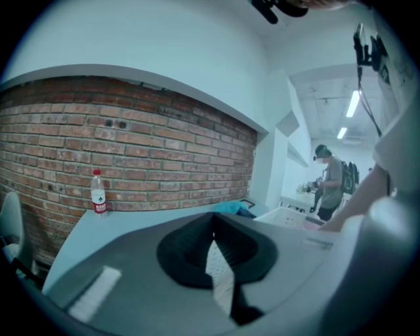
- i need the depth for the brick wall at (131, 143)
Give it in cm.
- 40.1cm
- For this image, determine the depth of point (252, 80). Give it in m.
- 0.657m
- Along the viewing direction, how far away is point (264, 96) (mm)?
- 778mm
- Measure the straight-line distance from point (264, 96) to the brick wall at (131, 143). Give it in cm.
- 112.4cm
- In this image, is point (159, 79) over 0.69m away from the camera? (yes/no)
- no
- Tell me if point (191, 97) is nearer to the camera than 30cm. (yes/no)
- no
